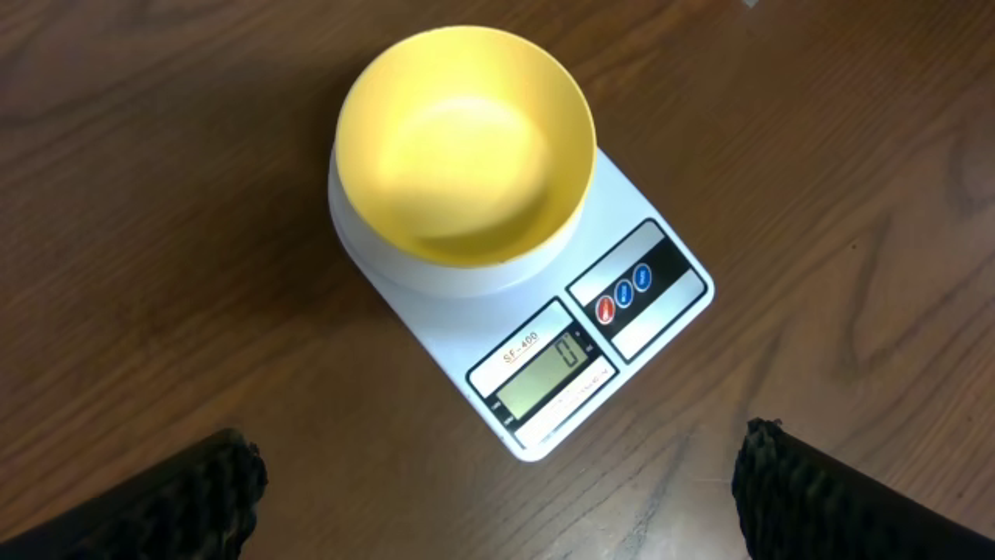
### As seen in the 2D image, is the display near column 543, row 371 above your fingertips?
Yes.

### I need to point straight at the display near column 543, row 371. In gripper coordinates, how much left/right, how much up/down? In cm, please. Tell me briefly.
Go 2.3 cm to the right and 9.3 cm down.

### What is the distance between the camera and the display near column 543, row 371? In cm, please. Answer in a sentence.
The photo places the display near column 543, row 371 at a depth of 27.5 cm.

